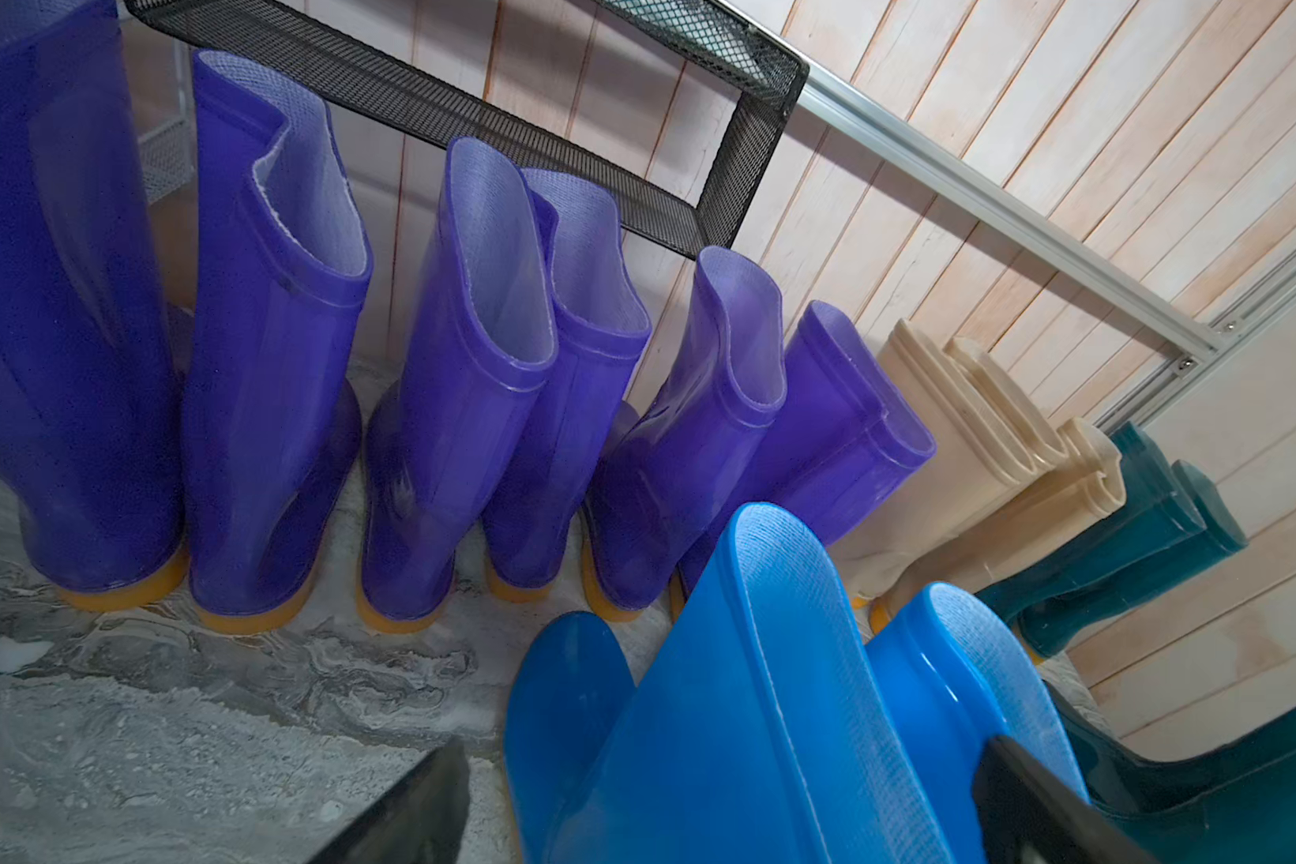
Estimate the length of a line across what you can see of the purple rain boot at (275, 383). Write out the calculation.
Actual size ≈ 28.3 cm
Edge pixels: (268, 628), (285, 77)
Size in the image = sqrt((285 - 268)^2 + (628 - 77)^2) = 551 px
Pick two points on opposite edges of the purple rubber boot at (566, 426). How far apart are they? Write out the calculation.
Actual size ≈ 27.6 cm
Edge pixels: (546, 594), (595, 186)
Size in the image = sqrt((595 - 546)^2 + (594 - 186)^2) = 411 px
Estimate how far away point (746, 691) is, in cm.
16.4
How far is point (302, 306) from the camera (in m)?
0.198
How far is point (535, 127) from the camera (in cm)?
41.1
